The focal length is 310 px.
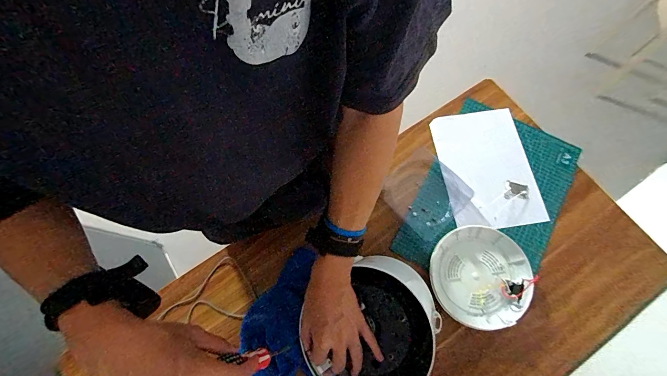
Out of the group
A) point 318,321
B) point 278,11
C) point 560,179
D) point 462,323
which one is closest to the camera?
point 278,11

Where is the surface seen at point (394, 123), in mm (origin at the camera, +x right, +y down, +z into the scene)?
(69, -73, 357)

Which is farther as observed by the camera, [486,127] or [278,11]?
[486,127]

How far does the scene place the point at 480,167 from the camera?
762 mm

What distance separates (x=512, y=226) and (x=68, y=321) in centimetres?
76.0

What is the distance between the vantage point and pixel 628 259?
66.7 cm

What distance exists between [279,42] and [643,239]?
85.4 cm

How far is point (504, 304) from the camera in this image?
0.64 meters

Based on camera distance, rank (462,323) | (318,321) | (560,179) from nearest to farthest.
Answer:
(318,321) → (462,323) → (560,179)

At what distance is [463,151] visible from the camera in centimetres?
77.6

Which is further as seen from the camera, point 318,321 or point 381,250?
point 381,250

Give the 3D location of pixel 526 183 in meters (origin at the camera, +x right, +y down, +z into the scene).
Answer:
(0.448, -0.011, 0.730)

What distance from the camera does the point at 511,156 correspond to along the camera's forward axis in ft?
2.49

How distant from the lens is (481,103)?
0.80 metres

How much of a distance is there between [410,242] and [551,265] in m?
0.33

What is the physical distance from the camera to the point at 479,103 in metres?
0.80

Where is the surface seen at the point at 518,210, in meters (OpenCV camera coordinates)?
(0.418, 0.050, 0.709)

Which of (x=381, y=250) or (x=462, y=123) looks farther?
(x=462, y=123)

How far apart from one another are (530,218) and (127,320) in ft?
2.47

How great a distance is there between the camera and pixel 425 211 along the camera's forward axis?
0.72 m

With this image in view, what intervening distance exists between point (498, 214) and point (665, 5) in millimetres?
1541

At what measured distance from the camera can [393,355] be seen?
48.5cm

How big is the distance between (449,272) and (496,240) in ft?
0.40
